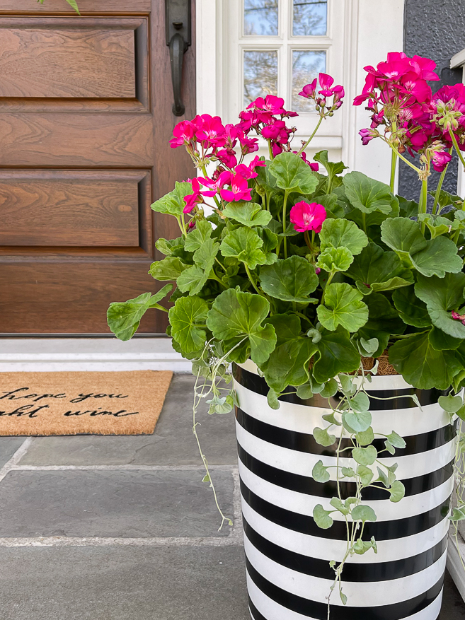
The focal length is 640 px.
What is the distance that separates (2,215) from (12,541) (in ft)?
4.12

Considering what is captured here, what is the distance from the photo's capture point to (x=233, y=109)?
1.97m

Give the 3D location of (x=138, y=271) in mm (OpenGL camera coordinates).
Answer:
(-308, 128, -2077)

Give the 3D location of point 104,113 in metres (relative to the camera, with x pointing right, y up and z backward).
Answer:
(-0.41, 0.63, -1.99)

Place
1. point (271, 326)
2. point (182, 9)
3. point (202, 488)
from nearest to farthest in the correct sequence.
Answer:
point (271, 326), point (202, 488), point (182, 9)

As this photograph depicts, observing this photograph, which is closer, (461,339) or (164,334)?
(461,339)

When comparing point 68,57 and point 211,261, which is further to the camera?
point 68,57

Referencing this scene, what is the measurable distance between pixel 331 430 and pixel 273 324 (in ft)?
0.44

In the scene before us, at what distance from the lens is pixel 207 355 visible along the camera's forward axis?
2.58 feet

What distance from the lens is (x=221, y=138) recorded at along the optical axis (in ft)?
2.27

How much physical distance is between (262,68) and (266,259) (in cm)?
148

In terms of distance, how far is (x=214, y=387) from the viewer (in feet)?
2.54

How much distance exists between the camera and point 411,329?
0.71m

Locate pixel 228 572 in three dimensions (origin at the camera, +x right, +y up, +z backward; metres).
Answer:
(-0.01, -0.40, -0.98)

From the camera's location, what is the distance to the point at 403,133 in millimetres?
671

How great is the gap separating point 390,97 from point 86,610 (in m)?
0.77

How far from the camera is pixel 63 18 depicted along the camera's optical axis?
76.2 inches

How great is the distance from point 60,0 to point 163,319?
1.05m

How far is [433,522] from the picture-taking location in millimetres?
757

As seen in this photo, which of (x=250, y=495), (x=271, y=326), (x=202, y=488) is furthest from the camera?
(x=202, y=488)

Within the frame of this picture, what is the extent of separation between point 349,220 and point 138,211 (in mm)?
1427

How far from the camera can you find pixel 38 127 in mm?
2006

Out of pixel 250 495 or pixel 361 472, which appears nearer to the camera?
pixel 361 472
